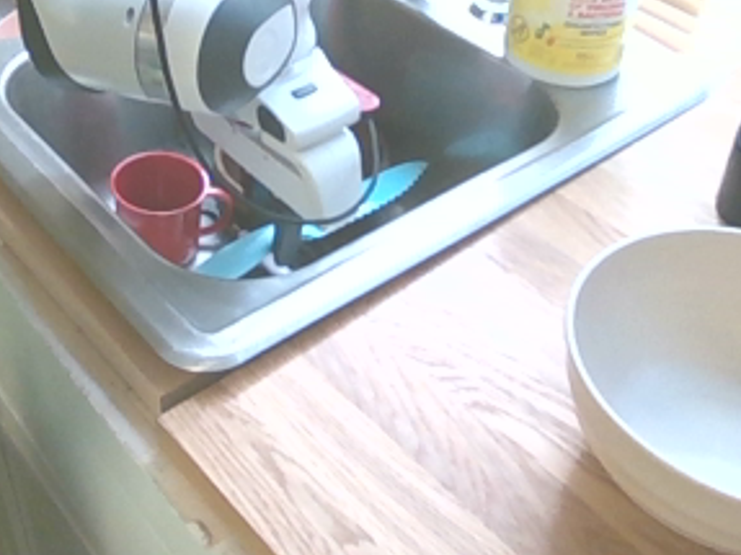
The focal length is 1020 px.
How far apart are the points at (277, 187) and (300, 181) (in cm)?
4.2
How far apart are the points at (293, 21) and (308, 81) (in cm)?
7.9
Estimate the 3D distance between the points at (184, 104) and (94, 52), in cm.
6.8
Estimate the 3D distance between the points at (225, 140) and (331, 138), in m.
0.138
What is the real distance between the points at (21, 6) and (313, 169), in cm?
23.3
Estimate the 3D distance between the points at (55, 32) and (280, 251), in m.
0.303
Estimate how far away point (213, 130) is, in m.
0.875
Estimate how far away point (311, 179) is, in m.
0.740
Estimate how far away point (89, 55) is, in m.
0.666
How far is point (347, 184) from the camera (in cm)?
75.7
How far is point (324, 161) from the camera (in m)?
0.741
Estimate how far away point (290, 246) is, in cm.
87.9
